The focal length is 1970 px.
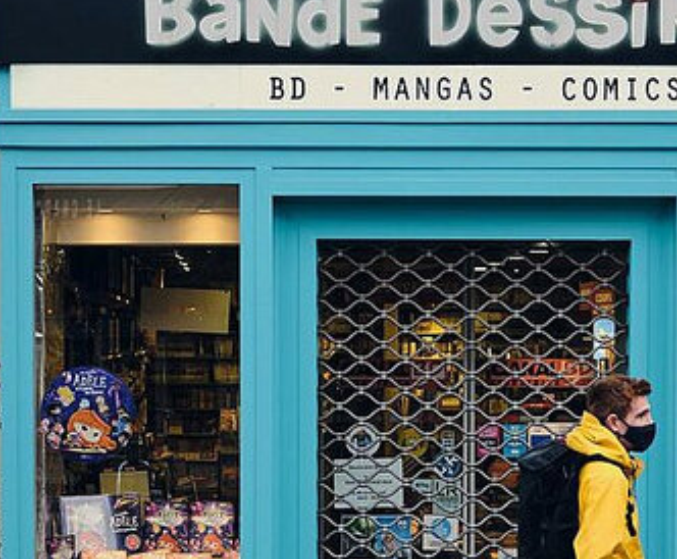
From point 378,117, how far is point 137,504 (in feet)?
6.55

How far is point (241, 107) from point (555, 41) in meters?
1.36

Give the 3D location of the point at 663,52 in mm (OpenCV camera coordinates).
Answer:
(1379, -965, 8331)

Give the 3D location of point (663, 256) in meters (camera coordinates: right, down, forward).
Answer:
(1.42, -0.10, 8.55)

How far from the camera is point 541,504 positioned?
7.52 metres

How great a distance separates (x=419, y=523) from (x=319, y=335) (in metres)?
0.94

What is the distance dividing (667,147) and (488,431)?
58.2 inches

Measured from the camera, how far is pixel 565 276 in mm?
8655

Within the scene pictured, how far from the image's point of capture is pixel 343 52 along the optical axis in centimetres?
840

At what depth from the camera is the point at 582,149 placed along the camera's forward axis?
330 inches

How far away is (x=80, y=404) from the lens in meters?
8.65

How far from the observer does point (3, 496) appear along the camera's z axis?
27.9ft

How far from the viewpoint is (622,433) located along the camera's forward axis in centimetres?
754

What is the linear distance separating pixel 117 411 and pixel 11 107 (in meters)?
1.38

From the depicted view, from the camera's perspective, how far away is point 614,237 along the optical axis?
337 inches

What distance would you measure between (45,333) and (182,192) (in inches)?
33.6

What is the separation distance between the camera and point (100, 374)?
28.4 ft

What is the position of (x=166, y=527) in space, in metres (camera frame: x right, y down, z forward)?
(-0.76, 1.09, 8.64)
